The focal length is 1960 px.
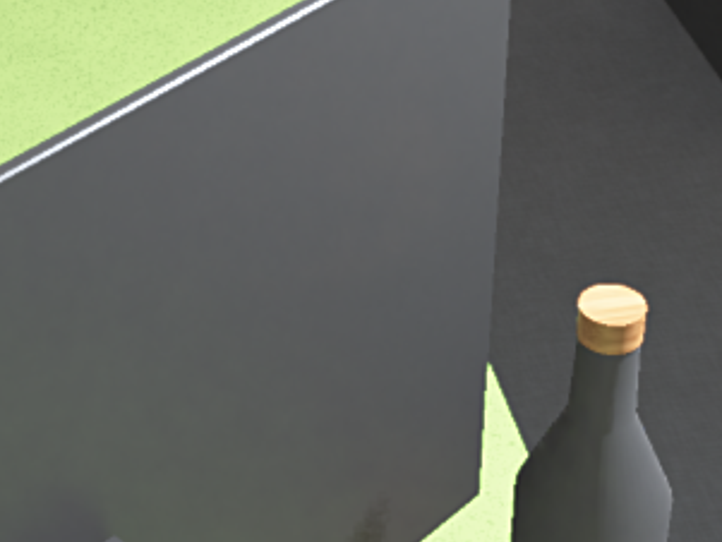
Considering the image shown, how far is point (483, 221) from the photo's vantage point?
3.092ft

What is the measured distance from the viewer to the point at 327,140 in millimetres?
815

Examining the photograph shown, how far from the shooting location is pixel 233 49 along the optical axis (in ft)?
2.44

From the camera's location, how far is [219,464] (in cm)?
85.2

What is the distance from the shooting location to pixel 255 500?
0.89 metres

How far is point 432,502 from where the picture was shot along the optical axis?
1.02m
